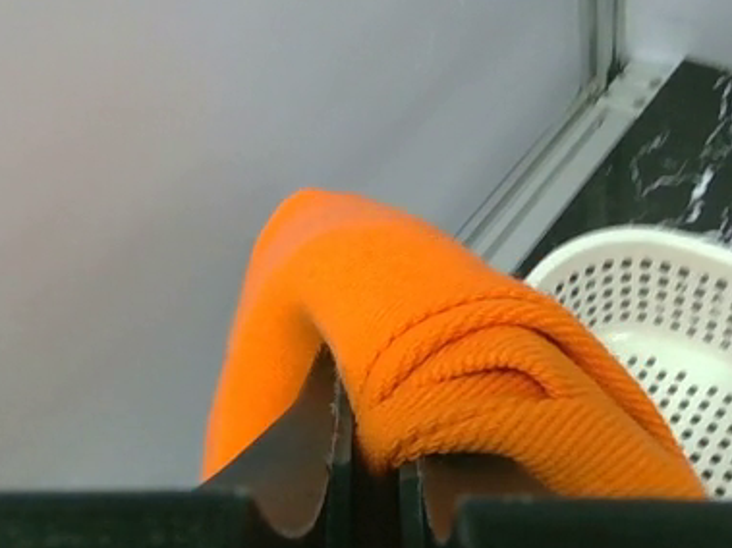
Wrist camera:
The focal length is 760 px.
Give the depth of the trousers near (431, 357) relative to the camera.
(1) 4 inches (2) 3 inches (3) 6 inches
1

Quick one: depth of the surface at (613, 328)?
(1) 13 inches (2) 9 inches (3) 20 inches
3

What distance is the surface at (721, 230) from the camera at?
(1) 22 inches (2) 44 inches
1

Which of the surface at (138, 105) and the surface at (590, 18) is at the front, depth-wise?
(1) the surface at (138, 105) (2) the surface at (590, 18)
1

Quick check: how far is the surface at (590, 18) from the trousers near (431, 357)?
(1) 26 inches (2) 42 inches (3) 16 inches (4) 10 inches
1

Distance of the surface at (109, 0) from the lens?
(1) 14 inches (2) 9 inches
1

